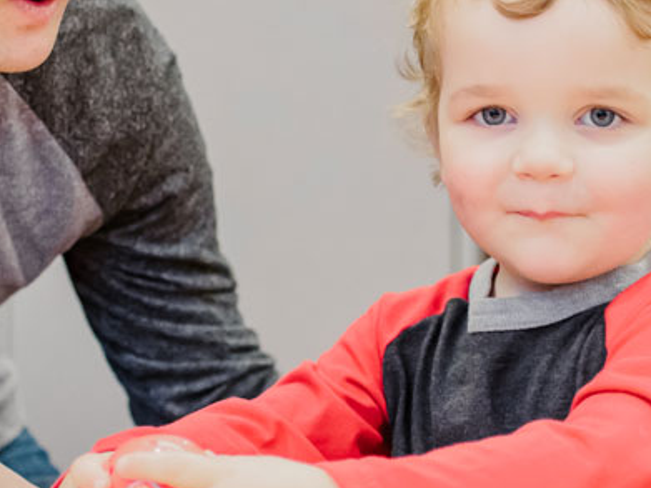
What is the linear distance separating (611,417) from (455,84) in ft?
0.72

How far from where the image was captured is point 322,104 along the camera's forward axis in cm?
169

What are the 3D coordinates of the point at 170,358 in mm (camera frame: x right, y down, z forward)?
(-139, 103, 1356)

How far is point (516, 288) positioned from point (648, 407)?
0.17 metres

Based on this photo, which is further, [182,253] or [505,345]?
[182,253]

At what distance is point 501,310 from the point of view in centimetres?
88

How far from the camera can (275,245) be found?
1.71 meters

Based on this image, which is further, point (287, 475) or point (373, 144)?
point (373, 144)

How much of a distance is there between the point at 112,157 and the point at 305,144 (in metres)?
0.46

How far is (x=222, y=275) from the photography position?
4.49 ft

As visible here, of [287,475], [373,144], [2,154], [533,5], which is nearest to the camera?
[287,475]

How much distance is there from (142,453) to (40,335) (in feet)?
3.69

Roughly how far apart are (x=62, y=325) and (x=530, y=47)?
1.09 meters

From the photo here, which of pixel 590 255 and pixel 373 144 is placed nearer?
pixel 590 255

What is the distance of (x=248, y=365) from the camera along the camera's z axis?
1.35 meters

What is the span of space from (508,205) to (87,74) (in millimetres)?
513

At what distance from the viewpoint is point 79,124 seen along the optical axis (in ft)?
4.04

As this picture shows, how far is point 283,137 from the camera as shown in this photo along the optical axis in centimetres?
170

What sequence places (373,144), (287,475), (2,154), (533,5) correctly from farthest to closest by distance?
(373,144) > (2,154) > (533,5) > (287,475)

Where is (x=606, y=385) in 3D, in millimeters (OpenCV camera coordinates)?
(138, 69, 756)

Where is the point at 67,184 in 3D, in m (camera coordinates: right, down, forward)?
(-0.22, -0.05, 1.25)

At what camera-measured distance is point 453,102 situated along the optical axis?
854 millimetres

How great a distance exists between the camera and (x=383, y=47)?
5.46 feet
